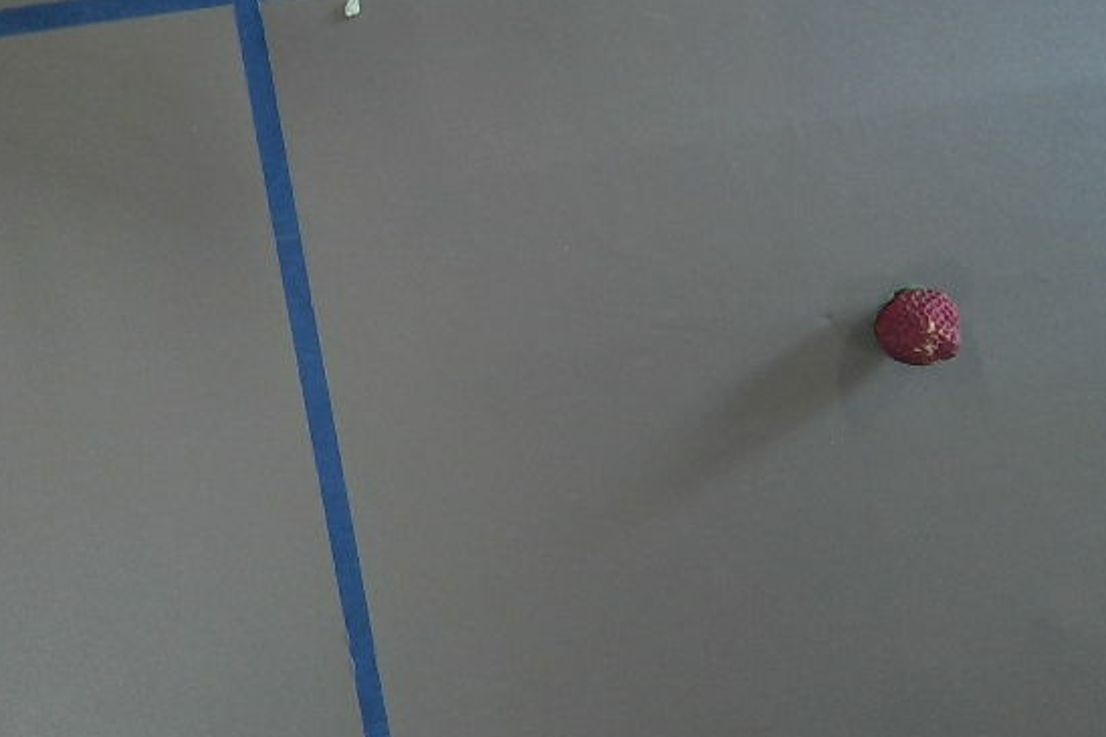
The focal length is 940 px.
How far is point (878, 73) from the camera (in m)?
0.372
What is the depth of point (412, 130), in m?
0.359
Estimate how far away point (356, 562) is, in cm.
37.1
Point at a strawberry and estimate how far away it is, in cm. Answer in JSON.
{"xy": [917, 326], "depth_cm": 35.3}
